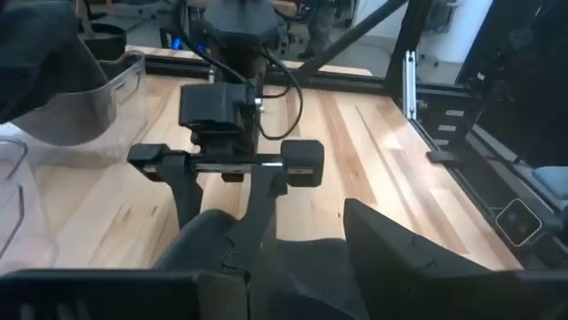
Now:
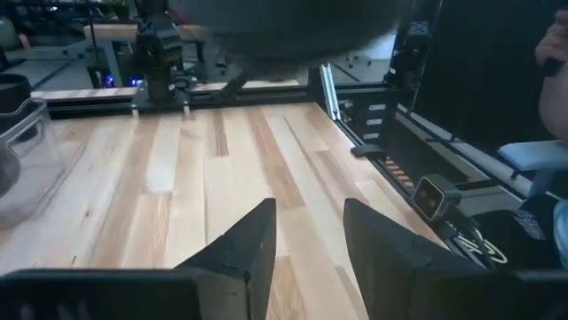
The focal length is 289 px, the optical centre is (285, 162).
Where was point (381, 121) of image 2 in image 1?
[455, 128]
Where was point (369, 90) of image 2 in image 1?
[449, 93]
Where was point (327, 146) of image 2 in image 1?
[401, 145]
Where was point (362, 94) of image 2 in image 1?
[440, 97]
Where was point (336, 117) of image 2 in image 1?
[412, 117]
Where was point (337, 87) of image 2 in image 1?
[416, 85]
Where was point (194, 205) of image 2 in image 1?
hidden
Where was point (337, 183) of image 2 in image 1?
[411, 186]
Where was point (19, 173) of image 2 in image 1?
[115, 118]
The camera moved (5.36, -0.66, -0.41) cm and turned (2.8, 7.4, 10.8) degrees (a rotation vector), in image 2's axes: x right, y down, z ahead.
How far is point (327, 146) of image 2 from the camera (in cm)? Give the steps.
In image 1: (401, 145)
Lens distortion: small
With the camera's turn undone = (401, 145) rotated by (-2.8, -7.4, -10.8) degrees = (356, 142)
Disparity in x = 356 - 327 = 29 px
Pixels from centre = 356 - 285 = 71 px
Depth = (focal length * move right - pixels from centre * move ahead) / disparity = (289 * 5.36 - 71 * (-0.41)) / 29 = (1549.04 - (-29.11)) / 29 = 1578.15 / 29 = 54.4 cm
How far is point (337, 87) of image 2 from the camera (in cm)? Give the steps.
In image 1: (416, 85)
Lens distortion: small
With the camera's turn undone = (416, 85) rotated by (-2.8, -7.4, -10.8) degrees = (358, 85)
Disparity in x = 358 - 337 = 21 px
Pixels from centre = 358 - 285 = 73 px
Depth = (focal length * move right - pixels from centre * move ahead) / disparity = (289 * 5.36 - 73 * (-0.41)) / 21 = (1549.04 - (-29.93)) / 21 = 1578.97 / 21 = 75.2 cm
